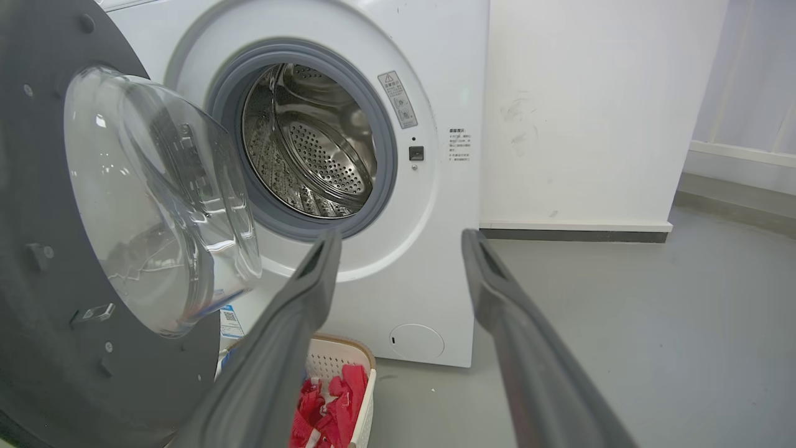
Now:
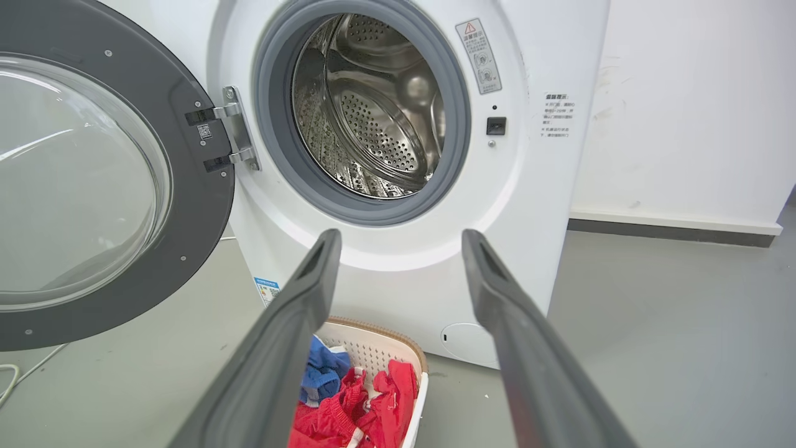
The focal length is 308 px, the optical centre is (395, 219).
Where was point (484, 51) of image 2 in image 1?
[401, 96]
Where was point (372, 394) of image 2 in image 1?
[328, 400]
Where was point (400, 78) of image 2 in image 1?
[343, 111]
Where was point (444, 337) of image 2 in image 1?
[392, 340]
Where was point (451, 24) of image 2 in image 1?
[374, 75]
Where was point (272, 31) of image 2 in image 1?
[223, 75]
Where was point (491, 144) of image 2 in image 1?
[414, 168]
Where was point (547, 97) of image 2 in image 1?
[450, 131]
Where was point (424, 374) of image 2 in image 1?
[372, 371]
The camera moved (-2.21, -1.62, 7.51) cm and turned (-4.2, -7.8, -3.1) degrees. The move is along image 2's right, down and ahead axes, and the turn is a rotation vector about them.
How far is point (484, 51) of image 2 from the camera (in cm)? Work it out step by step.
Same point in image 1: (401, 96)
Lens distortion: small
Without the rotation = (401, 96) rotated by (4.2, 7.8, 3.1) degrees = (452, 69)
Parallax in x = 452 − 484 = -32 px
Pixels from centre = 452 − 395 = 57 px
Depth = (focal length × move right − pixels from centre × move ahead) / parallax = (308 × (-2.21) − 57 × 7.51) / (-32) = (-680.68 − 428.07) / (-32) = -1108.75 / (-32) = 34.6 cm
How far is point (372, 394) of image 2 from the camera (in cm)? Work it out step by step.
Same point in image 1: (328, 400)
Lens distortion: small
Without the rotation = (328, 400) rotated by (4.2, 7.8, 3.1) degrees = (364, 365)
Parallax in y = 365 − 394 = -29 px
Pixels from centre = 365 − 219 = 146 px
Depth = (focal length × move down − pixels from centre × move ahead) / parallax = (308 × (-1.62) − 146 × 7.51) / (-29) = (-498.96 − 1096.46) / (-29) = -1595.42 / (-29) = 55.0 cm
